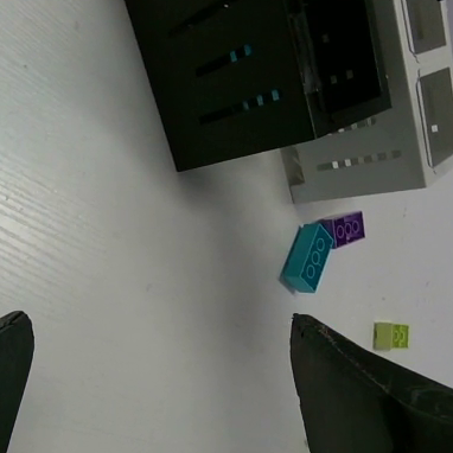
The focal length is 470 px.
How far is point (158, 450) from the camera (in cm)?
36.4
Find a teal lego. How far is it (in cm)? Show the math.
Position in the image: (312, 246)
Edges: (296, 289), (321, 225)
Apparent size = √((321 - 296)² + (289 - 225)²) = 69 px
Actual size ≈ 7.2 cm
Distance = focal length × actual size / apparent size = 470 × 7.2 / 69 = 49.0 cm
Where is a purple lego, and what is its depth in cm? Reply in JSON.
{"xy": [346, 228], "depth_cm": 50.8}
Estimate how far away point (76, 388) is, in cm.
31.8
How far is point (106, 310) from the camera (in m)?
0.334
